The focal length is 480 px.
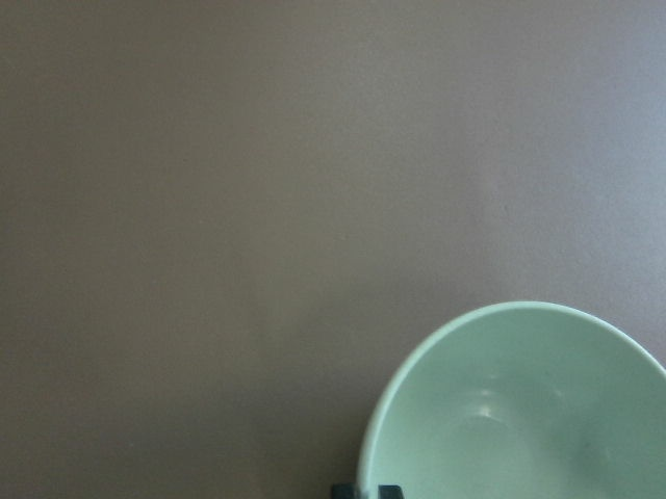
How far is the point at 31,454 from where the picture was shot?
183 millimetres

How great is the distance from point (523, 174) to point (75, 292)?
23.0 cm

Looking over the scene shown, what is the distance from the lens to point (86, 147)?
0.732ft

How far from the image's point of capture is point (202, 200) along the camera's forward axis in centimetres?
22.6

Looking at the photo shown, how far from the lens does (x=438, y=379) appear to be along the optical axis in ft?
0.643

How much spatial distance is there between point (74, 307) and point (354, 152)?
148 mm

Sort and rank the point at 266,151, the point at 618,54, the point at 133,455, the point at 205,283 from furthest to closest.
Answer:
the point at 618,54 > the point at 266,151 > the point at 205,283 > the point at 133,455

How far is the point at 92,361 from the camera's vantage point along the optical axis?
19.7 centimetres

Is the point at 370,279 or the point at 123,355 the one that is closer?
the point at 123,355

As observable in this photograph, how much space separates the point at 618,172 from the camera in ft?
0.914

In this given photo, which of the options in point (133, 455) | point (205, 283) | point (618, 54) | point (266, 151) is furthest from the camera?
point (618, 54)

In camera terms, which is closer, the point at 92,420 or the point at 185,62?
the point at 92,420

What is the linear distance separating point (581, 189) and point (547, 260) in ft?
0.165

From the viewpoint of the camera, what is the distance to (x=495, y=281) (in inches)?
9.56

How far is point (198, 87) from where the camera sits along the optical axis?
24.3 cm

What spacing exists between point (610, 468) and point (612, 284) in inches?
3.95

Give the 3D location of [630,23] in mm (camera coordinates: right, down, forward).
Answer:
(196, -152, 318)

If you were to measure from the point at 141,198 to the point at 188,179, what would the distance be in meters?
0.023

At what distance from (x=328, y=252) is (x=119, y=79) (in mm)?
133

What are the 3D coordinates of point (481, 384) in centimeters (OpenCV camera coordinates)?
(6.2, 5.5, 20.3)

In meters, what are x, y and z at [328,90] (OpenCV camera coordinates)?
(-0.003, -0.086, 0.257)

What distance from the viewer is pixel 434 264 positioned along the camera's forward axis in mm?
239
